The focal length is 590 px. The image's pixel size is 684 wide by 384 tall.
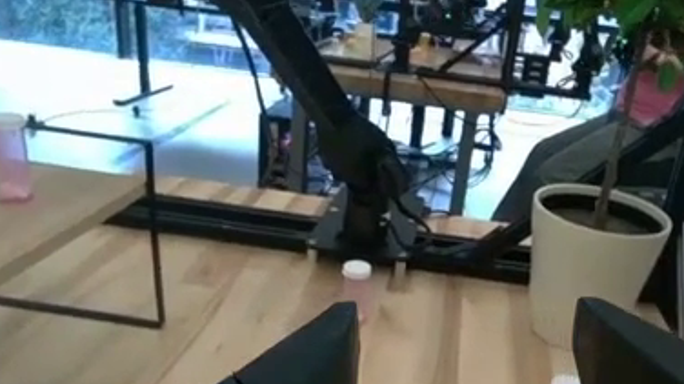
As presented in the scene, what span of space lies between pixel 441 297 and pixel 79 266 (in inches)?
15.59

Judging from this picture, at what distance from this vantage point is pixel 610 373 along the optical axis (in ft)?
0.28

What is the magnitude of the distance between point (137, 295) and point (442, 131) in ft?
9.88

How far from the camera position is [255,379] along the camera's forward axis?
7.4 cm

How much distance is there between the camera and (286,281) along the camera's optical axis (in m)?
0.66

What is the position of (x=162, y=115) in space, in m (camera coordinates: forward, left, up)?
(3.878, 1.108, 0.473)

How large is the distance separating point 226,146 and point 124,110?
0.80m

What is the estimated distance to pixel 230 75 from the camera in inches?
174.55

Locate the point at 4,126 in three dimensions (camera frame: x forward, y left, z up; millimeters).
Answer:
(440, 232, 45)

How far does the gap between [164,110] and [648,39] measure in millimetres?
3811

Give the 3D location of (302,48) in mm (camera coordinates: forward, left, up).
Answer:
(578, 35, 136)

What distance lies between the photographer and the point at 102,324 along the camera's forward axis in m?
0.57

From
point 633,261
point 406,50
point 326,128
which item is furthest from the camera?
point 406,50

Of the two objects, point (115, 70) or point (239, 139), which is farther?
point (115, 70)

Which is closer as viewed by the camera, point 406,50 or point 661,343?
point 661,343

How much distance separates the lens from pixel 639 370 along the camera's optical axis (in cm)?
7.5

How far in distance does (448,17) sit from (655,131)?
189.1 cm

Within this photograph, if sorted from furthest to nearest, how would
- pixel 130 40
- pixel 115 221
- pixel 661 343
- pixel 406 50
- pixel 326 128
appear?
pixel 130 40, pixel 406 50, pixel 115 221, pixel 326 128, pixel 661 343

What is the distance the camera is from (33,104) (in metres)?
3.72

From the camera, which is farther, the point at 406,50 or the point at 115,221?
the point at 406,50

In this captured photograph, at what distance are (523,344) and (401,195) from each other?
23.0 cm

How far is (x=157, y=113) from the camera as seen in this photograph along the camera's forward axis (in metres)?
3.90

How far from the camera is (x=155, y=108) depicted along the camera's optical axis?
3.97m
